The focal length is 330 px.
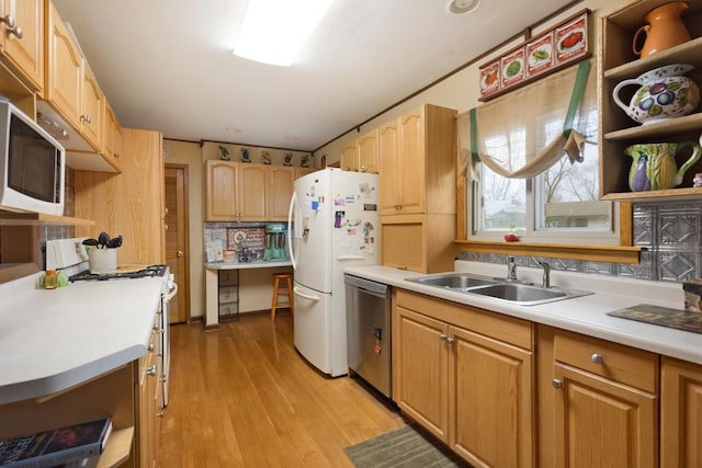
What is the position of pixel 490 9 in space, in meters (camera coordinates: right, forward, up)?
(0.76, 1.79, 1.22)

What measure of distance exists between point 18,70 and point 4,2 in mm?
190

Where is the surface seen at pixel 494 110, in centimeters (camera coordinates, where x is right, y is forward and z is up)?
(91, 210, 79)

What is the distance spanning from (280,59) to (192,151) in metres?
2.57

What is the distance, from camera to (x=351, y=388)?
2488mm

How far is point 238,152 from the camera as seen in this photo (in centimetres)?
450

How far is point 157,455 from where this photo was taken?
1.54m

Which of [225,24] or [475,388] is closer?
[475,388]

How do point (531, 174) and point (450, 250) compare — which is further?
point (450, 250)

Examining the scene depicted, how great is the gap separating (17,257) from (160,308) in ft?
2.42

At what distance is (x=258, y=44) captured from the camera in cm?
207

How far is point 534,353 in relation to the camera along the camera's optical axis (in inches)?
50.2

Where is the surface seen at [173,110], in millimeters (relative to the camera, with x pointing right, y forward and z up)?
(-1726, 3217, 1208)

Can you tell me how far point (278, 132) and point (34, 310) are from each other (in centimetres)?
316

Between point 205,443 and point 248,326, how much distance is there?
7.60 ft

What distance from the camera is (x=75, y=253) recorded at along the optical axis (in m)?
2.27

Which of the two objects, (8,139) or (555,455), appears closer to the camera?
(8,139)

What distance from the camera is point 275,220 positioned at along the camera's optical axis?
4.52 meters

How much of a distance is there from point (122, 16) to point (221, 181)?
2.43 meters

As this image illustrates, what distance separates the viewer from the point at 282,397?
236cm

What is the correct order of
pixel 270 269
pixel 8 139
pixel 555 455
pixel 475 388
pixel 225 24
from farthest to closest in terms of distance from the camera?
pixel 270 269, pixel 225 24, pixel 475 388, pixel 555 455, pixel 8 139

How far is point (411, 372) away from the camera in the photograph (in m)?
1.94

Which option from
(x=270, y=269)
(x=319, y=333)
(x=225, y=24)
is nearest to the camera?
(x=225, y=24)
